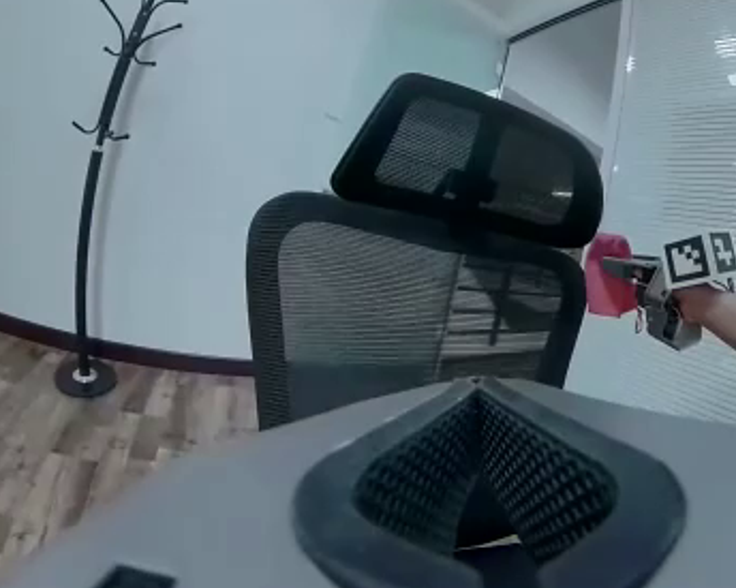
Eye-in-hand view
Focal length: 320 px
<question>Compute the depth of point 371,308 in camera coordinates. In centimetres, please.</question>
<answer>45.5 centimetres.</answer>
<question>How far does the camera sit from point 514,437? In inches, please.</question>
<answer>3.4 inches.</answer>
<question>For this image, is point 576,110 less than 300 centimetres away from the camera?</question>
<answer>Yes.</answer>
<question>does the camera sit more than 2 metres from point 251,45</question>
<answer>No.</answer>
